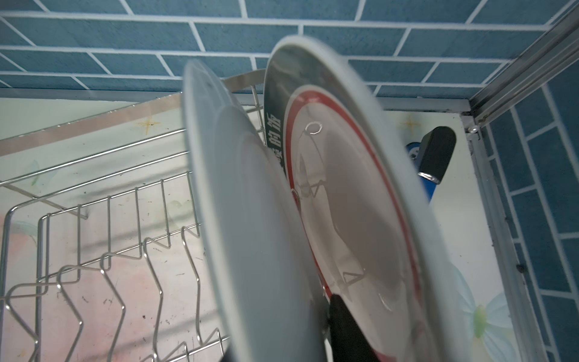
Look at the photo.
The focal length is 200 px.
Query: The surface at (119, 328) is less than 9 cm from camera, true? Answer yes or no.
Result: No
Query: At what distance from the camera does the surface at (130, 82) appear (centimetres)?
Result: 31.7 cm
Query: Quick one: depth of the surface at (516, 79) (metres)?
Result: 0.279 m
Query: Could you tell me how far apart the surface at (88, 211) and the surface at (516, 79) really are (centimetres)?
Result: 58.6 cm
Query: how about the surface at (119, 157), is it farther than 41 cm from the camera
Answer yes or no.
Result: No
